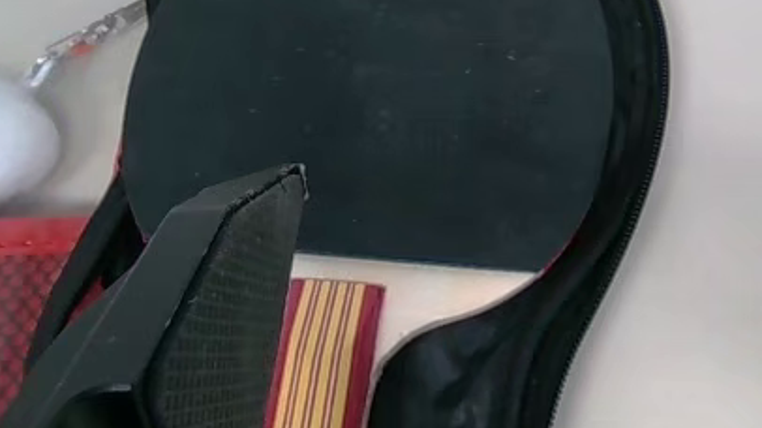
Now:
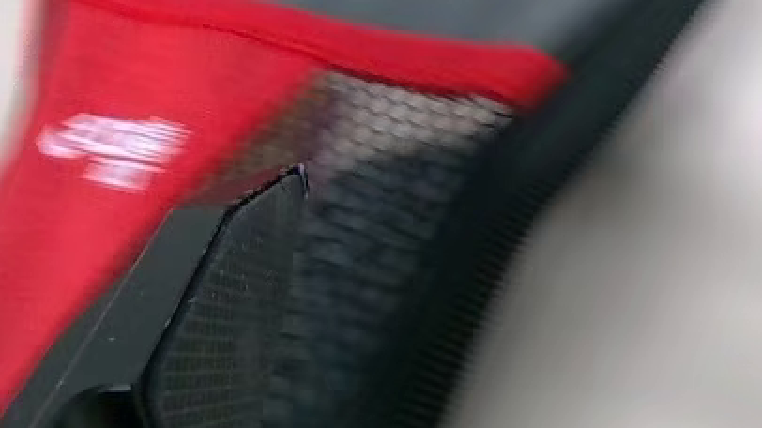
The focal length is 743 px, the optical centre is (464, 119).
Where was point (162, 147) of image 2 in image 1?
hidden
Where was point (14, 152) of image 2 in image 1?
hidden
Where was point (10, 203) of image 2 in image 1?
hidden
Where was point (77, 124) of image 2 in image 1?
hidden
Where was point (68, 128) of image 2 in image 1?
hidden
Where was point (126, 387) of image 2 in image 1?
on the gripper
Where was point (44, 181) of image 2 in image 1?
hidden
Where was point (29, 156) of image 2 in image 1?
hidden
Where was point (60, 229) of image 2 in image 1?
out of view
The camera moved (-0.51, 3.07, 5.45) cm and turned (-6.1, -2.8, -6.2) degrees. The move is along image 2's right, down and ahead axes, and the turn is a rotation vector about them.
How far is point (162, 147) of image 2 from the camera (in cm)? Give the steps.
In image 1: hidden, so can't triangulate
Estimated depth ~ 15.4 cm
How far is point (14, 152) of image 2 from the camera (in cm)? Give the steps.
In image 1: hidden, so can't triangulate
Estimated depth ~ 16.1 cm
